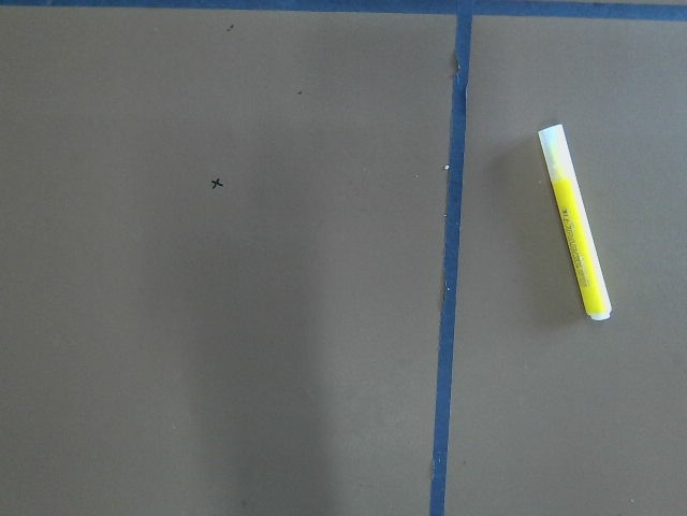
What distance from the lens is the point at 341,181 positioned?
0.342 metres

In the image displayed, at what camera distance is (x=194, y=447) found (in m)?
0.358

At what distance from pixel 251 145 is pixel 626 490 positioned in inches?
13.96

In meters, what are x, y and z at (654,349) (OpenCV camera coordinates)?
(0.212, 0.064, 0.339)

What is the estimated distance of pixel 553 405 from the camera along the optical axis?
13.55 inches

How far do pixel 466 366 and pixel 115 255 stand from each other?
25.9 centimetres

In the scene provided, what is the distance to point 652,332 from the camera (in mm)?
338

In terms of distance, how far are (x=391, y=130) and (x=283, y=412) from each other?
211mm

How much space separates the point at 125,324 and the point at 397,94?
0.250 metres

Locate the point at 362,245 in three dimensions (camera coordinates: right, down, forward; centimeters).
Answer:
(1.2, -0.7, 34.4)

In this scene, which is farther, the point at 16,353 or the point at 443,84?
the point at 16,353

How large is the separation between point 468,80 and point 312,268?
0.165m

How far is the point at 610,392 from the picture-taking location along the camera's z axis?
34.2 centimetres

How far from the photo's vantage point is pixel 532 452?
1.137 feet

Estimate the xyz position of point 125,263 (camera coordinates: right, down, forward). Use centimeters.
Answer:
(-15.6, 0.5, 35.2)

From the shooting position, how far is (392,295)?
13.57 inches

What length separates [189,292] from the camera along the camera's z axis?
35.1cm

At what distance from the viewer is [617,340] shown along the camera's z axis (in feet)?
1.114

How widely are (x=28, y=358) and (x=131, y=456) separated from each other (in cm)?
10.3
